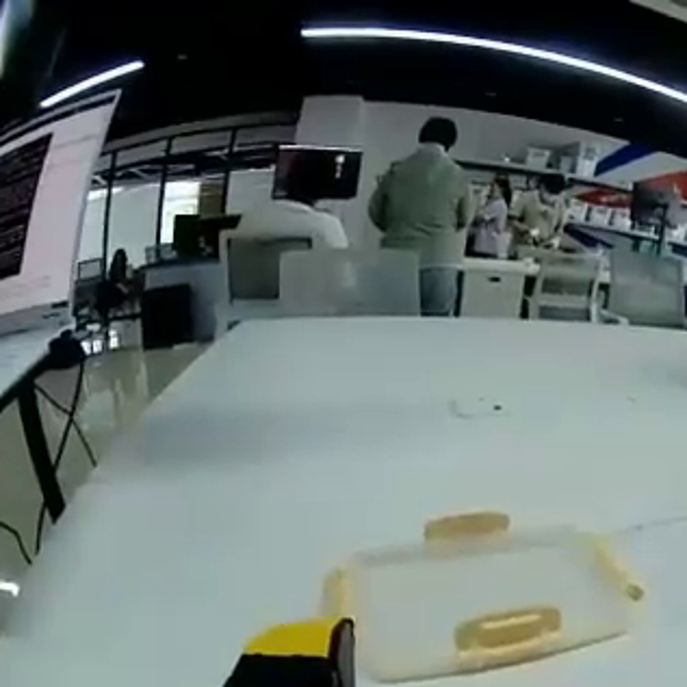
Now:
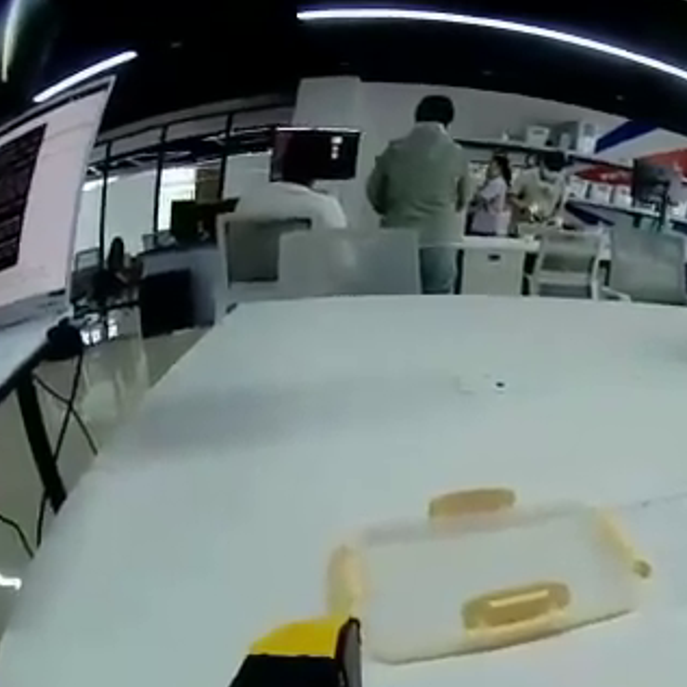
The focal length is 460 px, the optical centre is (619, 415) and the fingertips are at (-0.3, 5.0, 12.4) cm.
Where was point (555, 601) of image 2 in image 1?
[548, 624]
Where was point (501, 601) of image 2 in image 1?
[494, 623]
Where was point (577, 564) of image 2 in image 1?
[570, 588]
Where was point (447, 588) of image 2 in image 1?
[440, 610]
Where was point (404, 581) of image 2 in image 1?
[398, 602]
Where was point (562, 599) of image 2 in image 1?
[554, 622]
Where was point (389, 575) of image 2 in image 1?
[383, 596]
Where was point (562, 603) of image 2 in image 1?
[554, 626]
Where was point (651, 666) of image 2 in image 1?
out of view
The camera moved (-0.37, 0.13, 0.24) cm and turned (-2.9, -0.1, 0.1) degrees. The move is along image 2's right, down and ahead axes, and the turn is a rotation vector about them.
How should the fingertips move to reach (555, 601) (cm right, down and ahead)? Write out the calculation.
Match in image 1: (548, 624)
Lens distortion: too large to triangulate
Estimated depth ≈ 23.4 cm
Right of the camera ≈ -3.4 cm
Down from the camera ≈ 10.1 cm
Offset = (right, down, depth) - fingertips = (-3.4, 10.1, 23.4) - (-0.3, 5.0, 12.4) = (-3.1, 5.1, 11.0) cm
Between the fingers? no
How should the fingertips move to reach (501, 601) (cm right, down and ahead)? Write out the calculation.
Match in image 1: (494, 623)
Lens distortion: too large to triangulate
Estimated depth ≈ 21.6 cm
Right of the camera ≈ -6.0 cm
Down from the camera ≈ 9.5 cm
Offset = (right, down, depth) - fingertips = (-6.0, 9.5, 21.6) - (-0.3, 5.0, 12.4) = (-5.7, 4.5, 9.2) cm
Between the fingers? no
